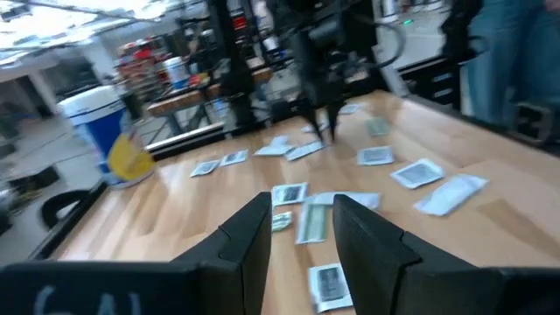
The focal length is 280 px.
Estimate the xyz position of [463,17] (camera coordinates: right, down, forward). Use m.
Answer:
(0.475, -0.372, 0.734)

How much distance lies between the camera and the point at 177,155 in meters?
0.76

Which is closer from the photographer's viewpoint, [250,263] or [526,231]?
[250,263]

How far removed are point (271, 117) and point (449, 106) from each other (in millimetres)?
508

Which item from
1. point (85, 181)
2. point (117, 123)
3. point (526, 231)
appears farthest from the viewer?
point (85, 181)

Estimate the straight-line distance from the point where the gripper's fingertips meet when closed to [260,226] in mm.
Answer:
37

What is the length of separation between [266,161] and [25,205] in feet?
13.60

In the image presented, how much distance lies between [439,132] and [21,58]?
18.544ft

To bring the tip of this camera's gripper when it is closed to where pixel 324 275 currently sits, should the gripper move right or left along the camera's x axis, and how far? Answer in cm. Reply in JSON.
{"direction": "right", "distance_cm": 3.3}

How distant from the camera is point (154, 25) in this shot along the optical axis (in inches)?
165.99

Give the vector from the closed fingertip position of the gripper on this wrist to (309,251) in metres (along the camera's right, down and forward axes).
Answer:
(0.021, 0.085, 0.215)

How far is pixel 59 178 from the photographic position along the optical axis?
3518 mm

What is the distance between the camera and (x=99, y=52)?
4.25 meters

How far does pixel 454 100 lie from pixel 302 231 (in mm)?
692

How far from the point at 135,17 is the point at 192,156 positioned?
4.42m

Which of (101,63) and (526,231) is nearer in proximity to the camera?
(526,231)

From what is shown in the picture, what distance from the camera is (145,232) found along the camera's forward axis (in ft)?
1.50

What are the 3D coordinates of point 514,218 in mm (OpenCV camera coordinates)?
(236, 59, 285)

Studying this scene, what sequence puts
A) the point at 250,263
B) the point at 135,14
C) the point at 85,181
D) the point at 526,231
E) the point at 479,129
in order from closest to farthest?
the point at 250,263, the point at 526,231, the point at 479,129, the point at 85,181, the point at 135,14

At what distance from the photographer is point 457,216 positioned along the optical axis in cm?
30.8

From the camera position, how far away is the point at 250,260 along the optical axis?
6.2 cm

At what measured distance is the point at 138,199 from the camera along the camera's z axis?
1.891ft

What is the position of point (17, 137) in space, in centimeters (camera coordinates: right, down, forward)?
(-396.4, -33.7, 422.3)

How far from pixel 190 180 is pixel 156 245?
0.19 metres

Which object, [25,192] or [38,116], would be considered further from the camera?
[38,116]

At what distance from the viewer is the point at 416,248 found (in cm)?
6.6

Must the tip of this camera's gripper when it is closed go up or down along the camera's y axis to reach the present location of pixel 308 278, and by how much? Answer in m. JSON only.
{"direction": "down", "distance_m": 0.103}
